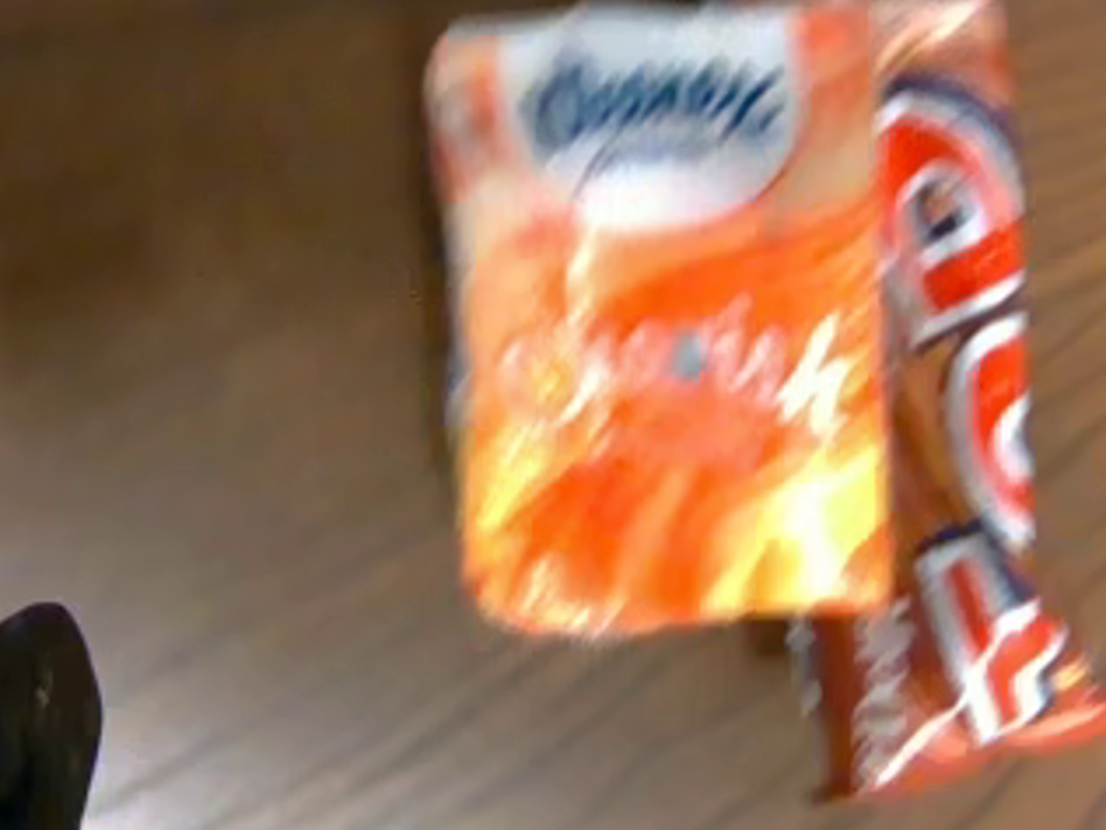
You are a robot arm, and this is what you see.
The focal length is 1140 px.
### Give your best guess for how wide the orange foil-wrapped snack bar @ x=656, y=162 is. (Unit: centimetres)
Just about 4.9 cm.

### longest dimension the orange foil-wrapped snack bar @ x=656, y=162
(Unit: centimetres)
I make the orange foil-wrapped snack bar @ x=656, y=162 about 7.2 cm.

